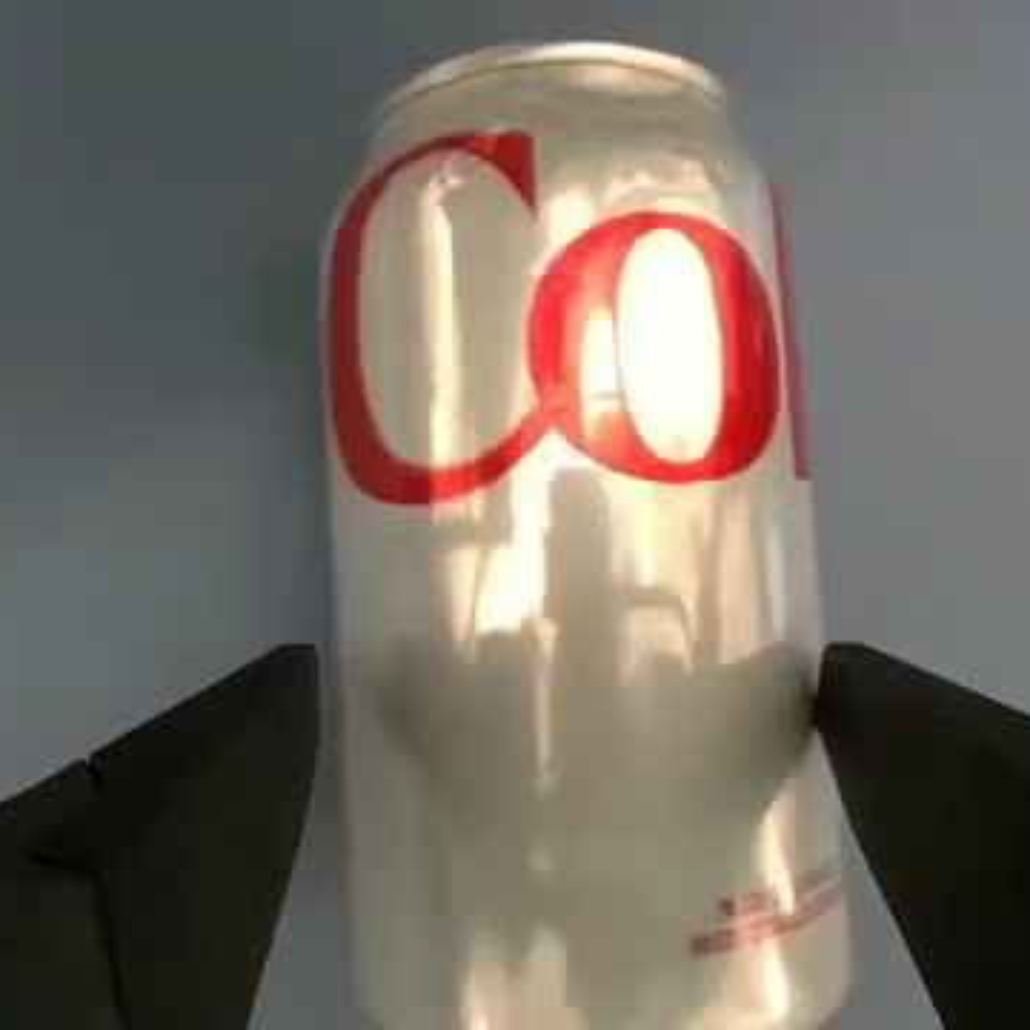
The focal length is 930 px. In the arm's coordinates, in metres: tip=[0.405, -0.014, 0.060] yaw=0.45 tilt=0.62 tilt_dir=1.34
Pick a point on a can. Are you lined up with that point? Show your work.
Can: at (599, 816)
Going straight down, the gripper lands at: (568, 685)
Offset right in the picture ≈ -0.001 m
Offset up in the picture ≈ -0.014 m
Picture right, in the arm's axes = (cos(yaw), sin(yaw)) = (cos(0.45), sin(0.45)) = (0.900, 0.435)
Picture up, in the arm's axes = (-sin(yaw), cos(yaw)) = (-0.435, 0.900)
Move = offset right · picture right + offset up · picture up = -0.001 · (0.900, 0.435) + (-0.014) · (-0.435, 0.900) = (0.005, -0.013) m
Target = tip + move = (0.405, -0.014) + (0.005, -0.013) = (0.410, -0.027) m
Length of the move = √(0.005² + (-0.013)²) = 0.014 m
Lined up (within 0.02 m)? 0.014 < 0.02, so yes
